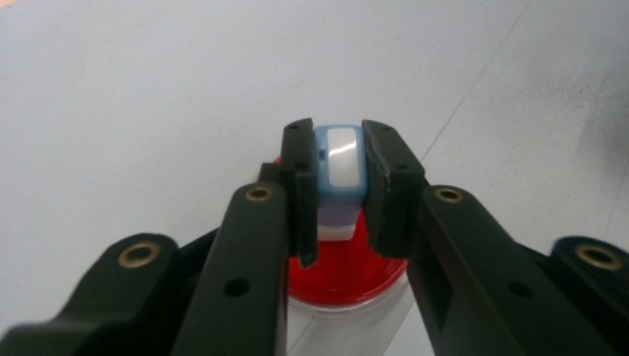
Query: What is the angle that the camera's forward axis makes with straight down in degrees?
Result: 30 degrees.
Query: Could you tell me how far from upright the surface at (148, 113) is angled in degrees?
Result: 90 degrees.
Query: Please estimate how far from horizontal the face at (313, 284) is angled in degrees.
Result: 15 degrees.
